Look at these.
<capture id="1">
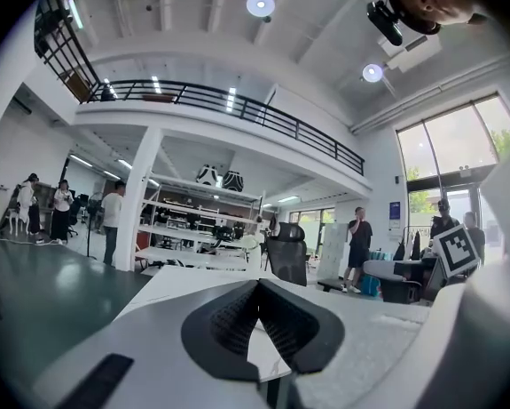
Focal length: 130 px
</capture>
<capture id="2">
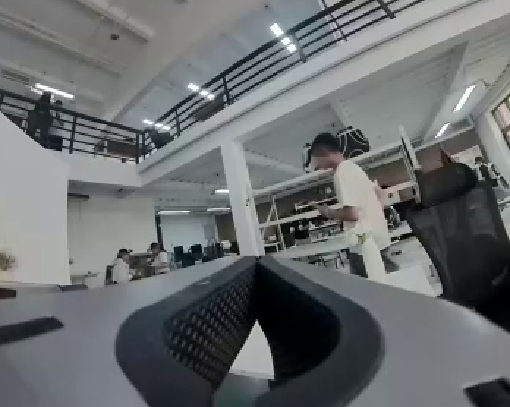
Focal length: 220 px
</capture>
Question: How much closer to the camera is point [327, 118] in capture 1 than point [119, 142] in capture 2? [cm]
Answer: 80

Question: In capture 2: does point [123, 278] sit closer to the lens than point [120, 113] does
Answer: yes

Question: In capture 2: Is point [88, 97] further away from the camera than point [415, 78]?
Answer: yes

